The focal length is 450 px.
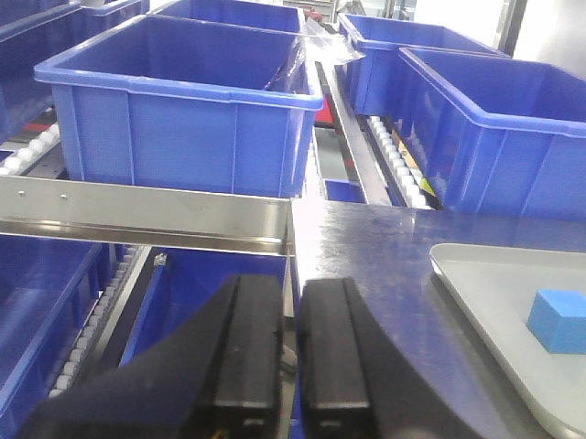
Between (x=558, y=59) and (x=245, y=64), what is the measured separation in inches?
28.21

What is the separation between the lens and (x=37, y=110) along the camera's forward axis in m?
0.85

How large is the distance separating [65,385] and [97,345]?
0.15 m

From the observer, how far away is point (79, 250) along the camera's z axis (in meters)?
1.20

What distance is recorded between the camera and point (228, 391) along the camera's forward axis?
0.241ft

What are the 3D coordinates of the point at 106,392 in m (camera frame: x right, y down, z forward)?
(-0.025, 0.028, 0.064)

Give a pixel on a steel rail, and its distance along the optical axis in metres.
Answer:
(147, 215), 0.638 metres

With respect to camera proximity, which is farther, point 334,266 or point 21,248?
point 21,248

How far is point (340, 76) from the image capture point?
4.049 feet

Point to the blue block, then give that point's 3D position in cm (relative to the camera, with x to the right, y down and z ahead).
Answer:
(558, 320), at (20.1, 9.1, 33.4)

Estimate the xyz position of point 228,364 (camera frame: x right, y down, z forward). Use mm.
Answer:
(-10, 30, 80)

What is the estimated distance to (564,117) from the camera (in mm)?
868

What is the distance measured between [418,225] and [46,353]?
31.28 inches

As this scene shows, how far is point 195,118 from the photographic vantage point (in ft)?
1.88

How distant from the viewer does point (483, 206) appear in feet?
2.08

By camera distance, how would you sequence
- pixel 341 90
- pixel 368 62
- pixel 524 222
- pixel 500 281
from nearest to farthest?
pixel 500 281
pixel 524 222
pixel 368 62
pixel 341 90

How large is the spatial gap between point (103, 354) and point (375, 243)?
862mm

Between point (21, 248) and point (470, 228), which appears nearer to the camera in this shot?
point (470, 228)

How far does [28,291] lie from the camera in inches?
48.77
